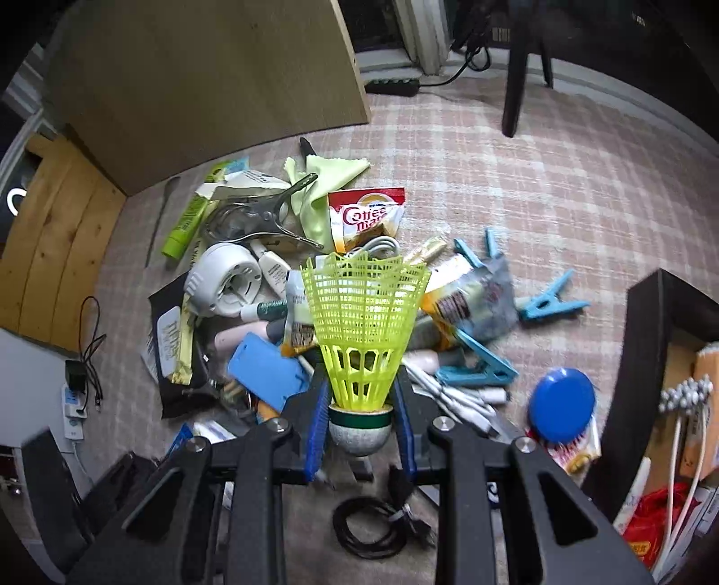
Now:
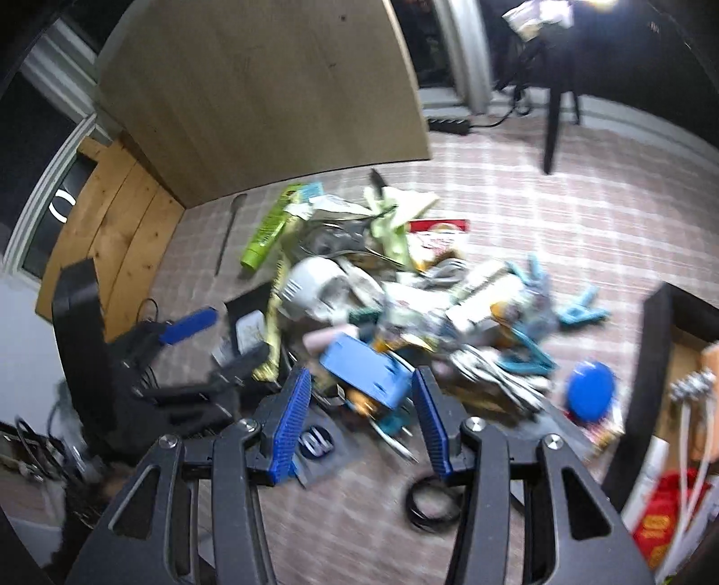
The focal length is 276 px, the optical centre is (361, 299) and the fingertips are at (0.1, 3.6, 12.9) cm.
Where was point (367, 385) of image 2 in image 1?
[273, 396]
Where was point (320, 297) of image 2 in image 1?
[225, 289]
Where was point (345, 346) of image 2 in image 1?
[250, 347]
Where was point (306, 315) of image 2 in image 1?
[211, 311]
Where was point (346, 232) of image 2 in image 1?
[256, 211]
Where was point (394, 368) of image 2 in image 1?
[303, 377]
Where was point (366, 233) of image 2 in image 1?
[285, 211]
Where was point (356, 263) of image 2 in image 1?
[270, 246]
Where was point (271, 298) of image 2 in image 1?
[184, 291]
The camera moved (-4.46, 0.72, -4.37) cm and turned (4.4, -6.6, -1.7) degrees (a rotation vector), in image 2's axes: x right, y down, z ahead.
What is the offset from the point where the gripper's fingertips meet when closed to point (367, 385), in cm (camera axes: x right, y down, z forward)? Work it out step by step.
In image 1: (273, 396)
Lens distortion: too large to triangulate
Estimated depth ~ 20.7 cm
Right of the camera ~ 0.5 cm
Down from the camera ~ 6.7 cm
From the fingertips = (right, down, depth) - fingertips = (0.5, 6.7, 20.7) - (0.1, 3.6, 12.9) = (0.4, 3.1, 7.8) cm
Would the fingertips close on that exact spot? no
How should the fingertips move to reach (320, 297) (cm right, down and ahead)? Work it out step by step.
In image 1: (225, 289)
Lens distortion: too large to triangulate
Estimated depth ~ 24.9 cm
Right of the camera = (x - centre x) * depth / focal length = (320 - 361) * 24.9 / 276 = -3.7 cm
Down from the camera = (y - centre y) * depth / focal length = (297 - 299) * 24.9 / 276 = -0.2 cm
From the fingertips = (right, down, depth) - fingertips = (-3.7, -0.2, 24.9) - (0.1, 3.6, 12.9) = (-3.8, -3.8, 12.0) cm
Would the fingertips close on that exact spot? no
